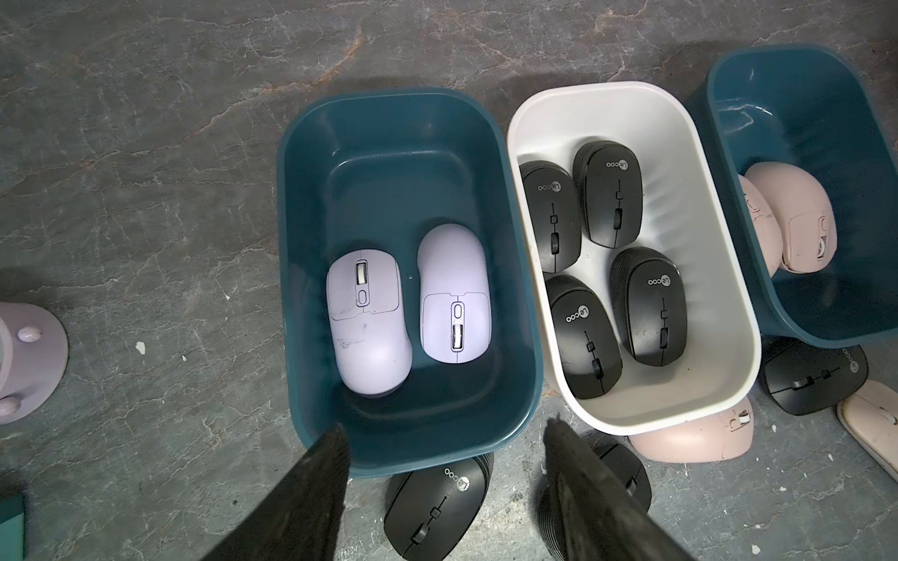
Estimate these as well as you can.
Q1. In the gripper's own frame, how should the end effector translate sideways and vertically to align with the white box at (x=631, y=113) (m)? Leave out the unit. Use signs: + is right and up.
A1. (+0.165, +0.077)

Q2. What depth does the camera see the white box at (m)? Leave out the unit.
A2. 0.283

